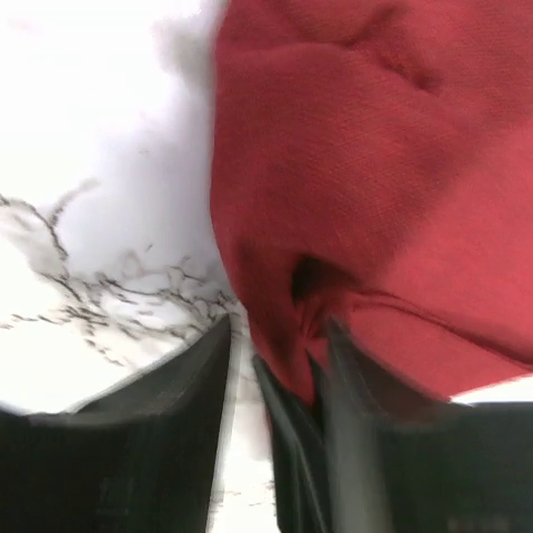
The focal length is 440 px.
The lateral correction needed for the dark red napkin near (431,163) is to the right.
The forward offset of the dark red napkin from the gripper's fingertips along the gripper's axis is 47 millimetres.
